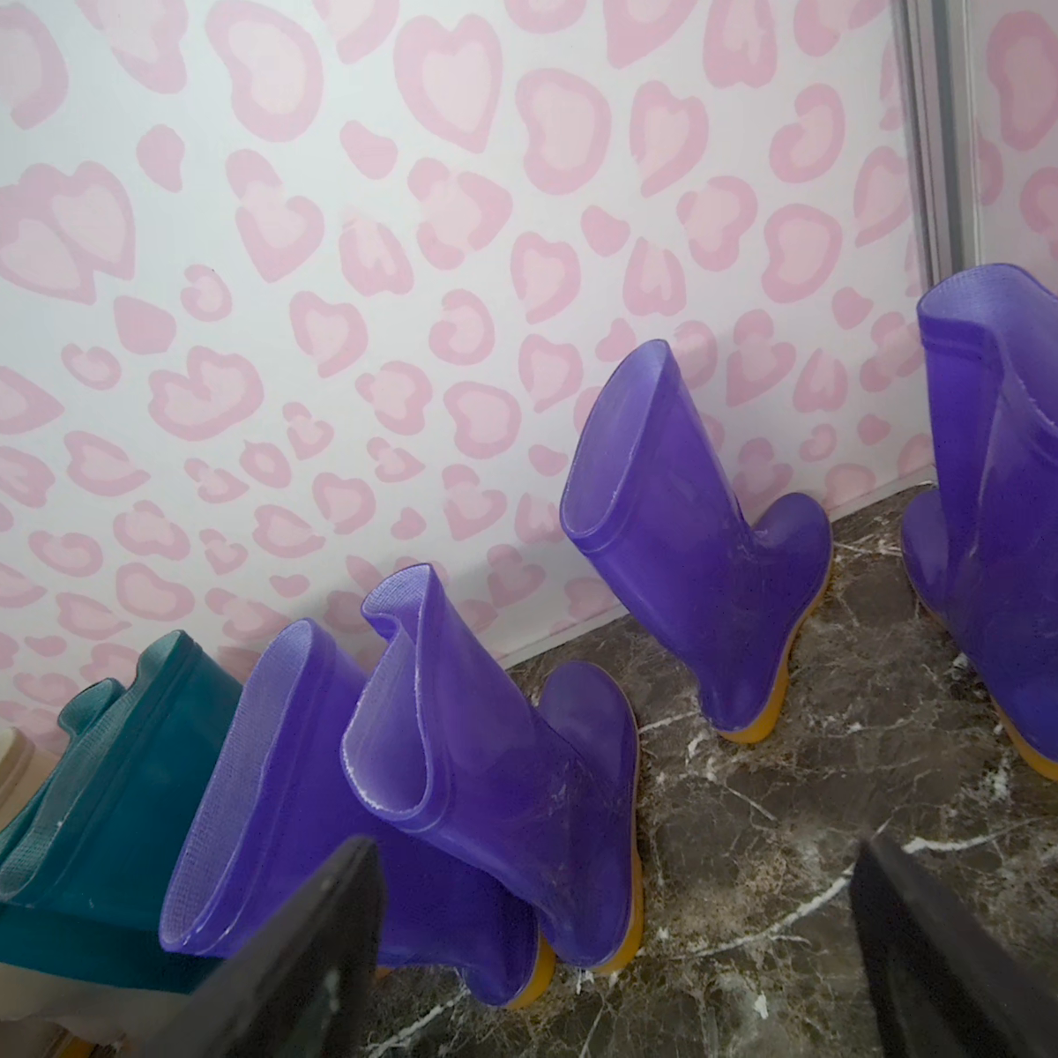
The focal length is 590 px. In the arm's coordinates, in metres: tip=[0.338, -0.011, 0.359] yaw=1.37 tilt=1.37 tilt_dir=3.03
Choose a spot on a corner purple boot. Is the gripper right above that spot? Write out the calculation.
Corner purple boot: at (1053, 567)
Going straight down, the gripper lands: below the picture
Gap right in the picture ≈ 0.142 m
Gap up in the picture ≈ 0.154 m
Picture right, in the arm's axes = (cos(yaw), sin(yaw)) = (cos(1.37), sin(1.37)) = (0.199, 0.980)
Picture up, in the arm's axes = (-sin(yaw), cos(yaw)) = (-0.980, 0.199)
Move = gap right × picture right + gap up × picture up = 0.142 × (0.199, 0.980) + 0.154 × (-0.980, 0.199) = (-0.123, 0.170) m
Target = tip + move = (0.338, -0.011) + (-0.123, 0.170) = (0.215, 0.159) m
Length of the move = √((-0.123)² + 0.170²) = 0.210 m
Lined up (within 0.02 m)? 0.210 ≥ 0.02, so no
